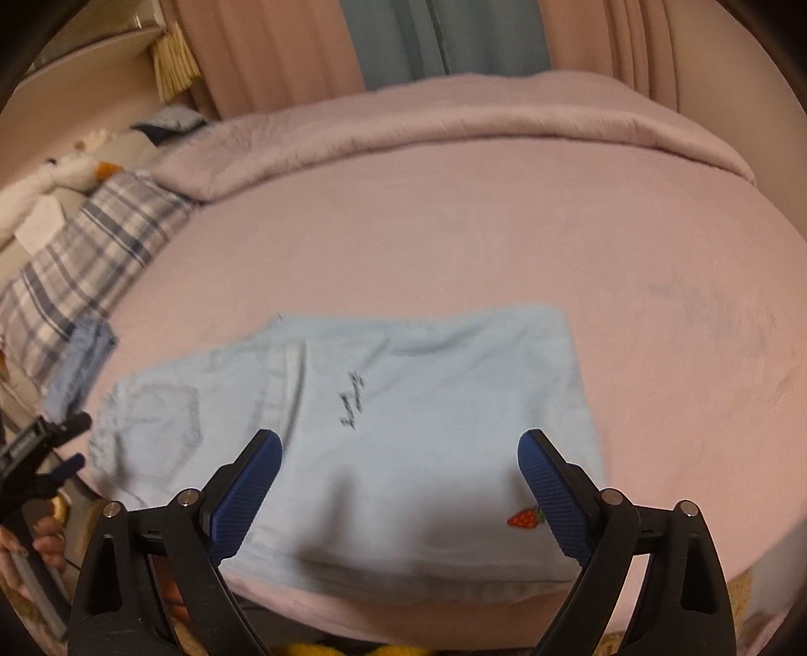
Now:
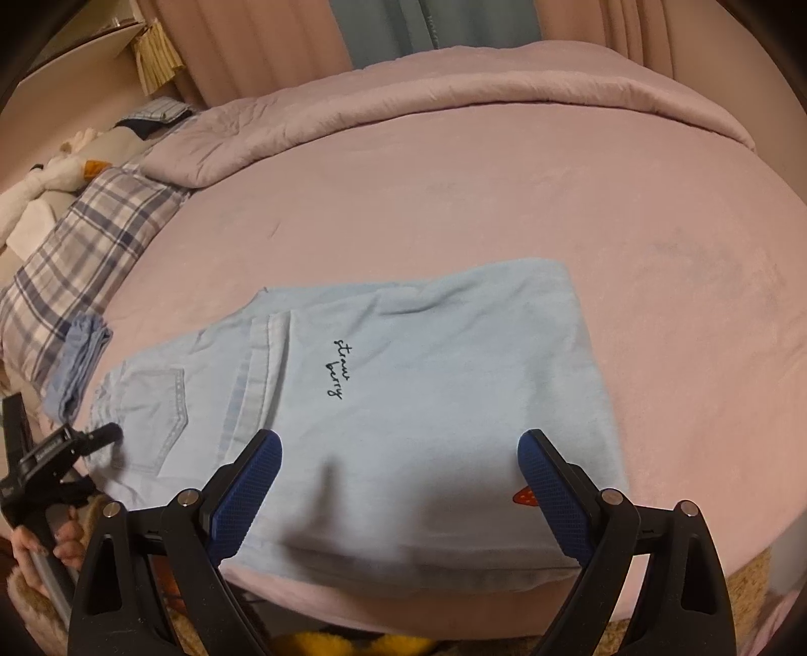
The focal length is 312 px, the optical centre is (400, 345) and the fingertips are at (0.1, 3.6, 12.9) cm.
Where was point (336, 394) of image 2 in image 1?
[349, 423]
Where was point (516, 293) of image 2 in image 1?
[517, 338]
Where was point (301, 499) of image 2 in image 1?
[316, 516]
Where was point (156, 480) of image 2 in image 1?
[167, 491]
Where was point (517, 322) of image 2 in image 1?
[517, 364]
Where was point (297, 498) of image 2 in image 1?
[312, 515]
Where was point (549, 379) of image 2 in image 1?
[543, 416]
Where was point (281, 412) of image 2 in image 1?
[296, 436]
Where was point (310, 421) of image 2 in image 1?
[325, 446]
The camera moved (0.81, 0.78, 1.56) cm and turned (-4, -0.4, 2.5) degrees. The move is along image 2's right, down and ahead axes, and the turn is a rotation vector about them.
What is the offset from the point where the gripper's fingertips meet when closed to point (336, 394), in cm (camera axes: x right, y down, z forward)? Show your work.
In image 1: (349, 423)
Lens distortion: small
Corrected for the turn = (349, 423) rotated by (4, 0.4, -2.5) degrees = (355, 402)
Shift in x = 355 - 336 = 19 px
Pixels from centre = 355 - 400 = -45 px
Depth = (focal length * move right - pixels from centre * move ahead) / shift = (312 * 0.81 - (-45) * 1.56) / 19 = (252.72 - (-70.2)) / 19 = 322.92 / 19 = 17.0 cm
Right of the camera = (x - centre x) * depth / focal length = (336 - 400) * 17.0 / 312 = -3.5 cm
Down from the camera = (y - centre y) * depth / focal length = (394 - 345) * 17.0 / 312 = 2.7 cm
From the fingertips = (right, down, depth) - fingertips = (-3.5, 2.7, 17.0) - (0.1, 3.6, 12.9) = (-3.6, -0.9, 4.1) cm
Between the fingers? no
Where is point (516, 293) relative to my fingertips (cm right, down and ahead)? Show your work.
In image 1: (517, 338)
Lens distortion: too large to triangulate
Depth by eye: about 16.2 cm
Right of the camera: about 6.4 cm
Down from the camera: about -2.9 cm
From the fingertips = (right, down, depth) - fingertips = (6.4, -2.9, 16.2) - (0.1, 3.6, 12.9) = (6.3, -6.5, 3.3) cm
Between the fingers? no
